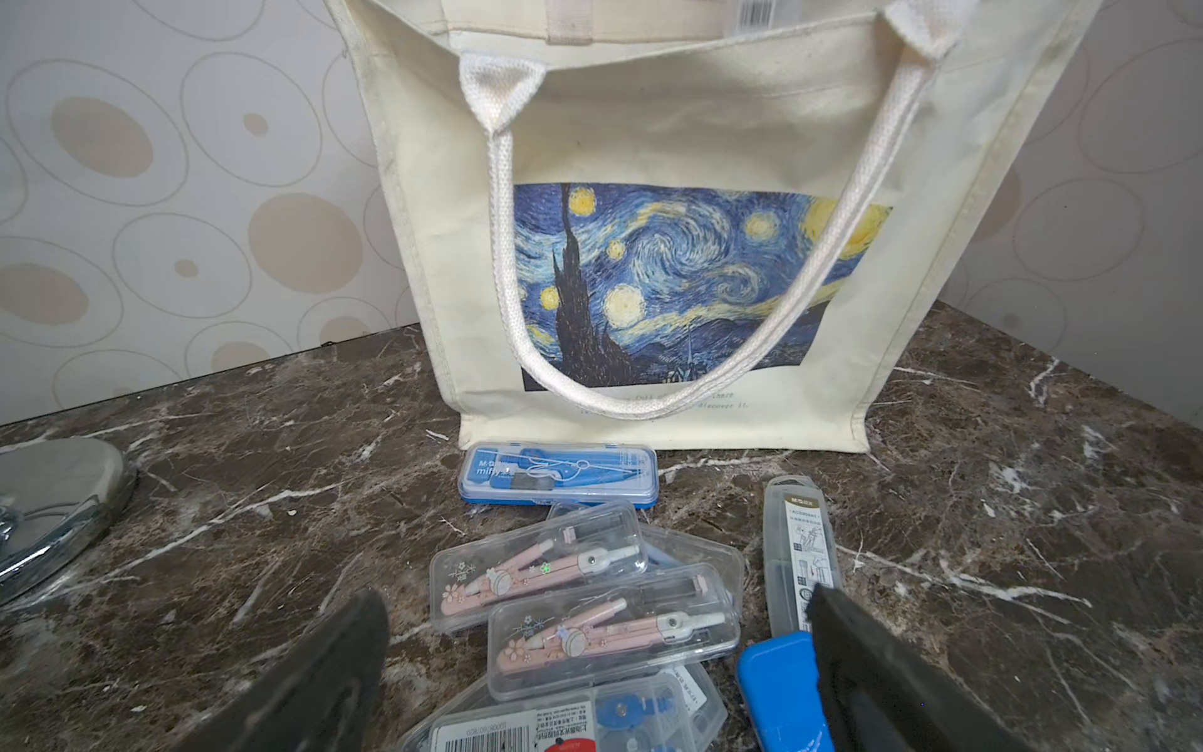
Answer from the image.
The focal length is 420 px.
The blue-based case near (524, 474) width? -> 4.6 centimetres
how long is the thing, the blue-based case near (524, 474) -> 15.7 centimetres
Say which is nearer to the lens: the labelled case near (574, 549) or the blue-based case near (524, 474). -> the labelled case
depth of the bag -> 26.0 centimetres
